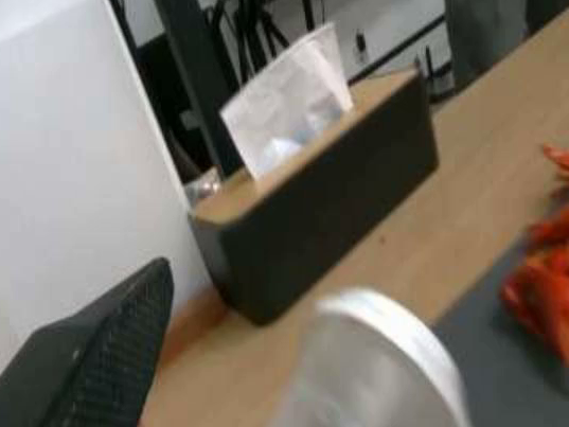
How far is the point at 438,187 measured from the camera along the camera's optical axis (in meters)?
0.490

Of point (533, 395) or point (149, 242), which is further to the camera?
point (149, 242)

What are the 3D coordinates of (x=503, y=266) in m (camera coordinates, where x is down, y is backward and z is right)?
(0.029, -0.355, 0.157)

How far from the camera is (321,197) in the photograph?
1.634ft

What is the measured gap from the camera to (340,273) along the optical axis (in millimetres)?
458

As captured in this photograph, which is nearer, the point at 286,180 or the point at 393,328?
the point at 393,328

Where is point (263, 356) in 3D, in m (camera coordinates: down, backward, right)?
(0.086, -0.415, -0.016)

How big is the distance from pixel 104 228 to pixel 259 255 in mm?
144

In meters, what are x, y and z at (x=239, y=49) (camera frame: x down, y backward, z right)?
(-0.501, -2.146, -0.176)

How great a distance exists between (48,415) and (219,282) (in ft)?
1.421

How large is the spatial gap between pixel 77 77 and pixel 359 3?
8.531 ft

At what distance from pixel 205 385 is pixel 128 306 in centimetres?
33.3

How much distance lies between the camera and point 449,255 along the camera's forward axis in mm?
399

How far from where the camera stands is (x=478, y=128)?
1.810 feet

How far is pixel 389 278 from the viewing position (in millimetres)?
416

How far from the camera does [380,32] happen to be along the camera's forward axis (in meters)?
2.944

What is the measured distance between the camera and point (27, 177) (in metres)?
0.464

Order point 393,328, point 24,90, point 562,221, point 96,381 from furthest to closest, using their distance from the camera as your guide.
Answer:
1. point 24,90
2. point 562,221
3. point 393,328
4. point 96,381

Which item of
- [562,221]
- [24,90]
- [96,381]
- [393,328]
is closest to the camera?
[96,381]

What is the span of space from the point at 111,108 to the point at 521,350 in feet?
1.203

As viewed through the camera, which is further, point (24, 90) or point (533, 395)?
point (24, 90)

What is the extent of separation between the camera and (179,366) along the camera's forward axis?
45.9cm

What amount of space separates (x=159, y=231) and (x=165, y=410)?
0.149m
